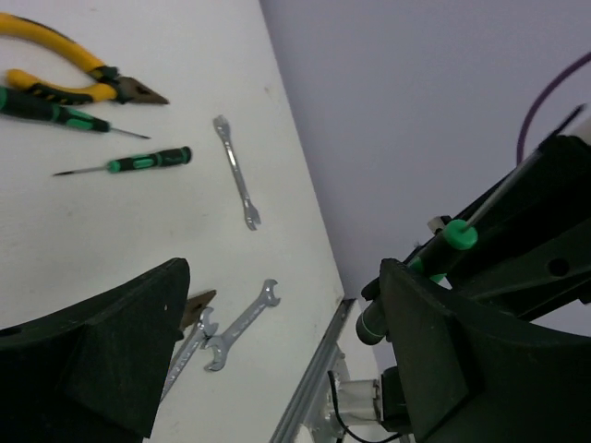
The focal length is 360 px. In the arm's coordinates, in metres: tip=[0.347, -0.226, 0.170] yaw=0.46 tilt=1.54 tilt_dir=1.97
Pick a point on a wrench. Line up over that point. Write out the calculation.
Wrench: pixel (237, 171)
Where the gripper would land: (27, 330)
Offset right in the picture ≈ 0.163 m
Offset up in the picture ≈ 0.268 m
Picture right, in the arm's axes = (cos(yaw), sin(yaw)) = (cos(0.46), sin(0.46)) = (0.896, 0.444)
Picture up, in the arm's axes = (-sin(yaw), cos(yaw)) = (-0.444, 0.896)
Move = offset right * picture right + offset up * picture up = 0.163 * (0.896, 0.444) + 0.268 * (-0.444, 0.896) = (0.027, 0.312) m
New position = tip + move = (0.347, -0.226) + (0.027, 0.312) = (0.374, 0.086) m
Length of the move = sqrt(0.027^2 + 0.312^2) = 0.313 m
Lined up before the move (within 0.02 m)? 0.313 >= 0.02, so no
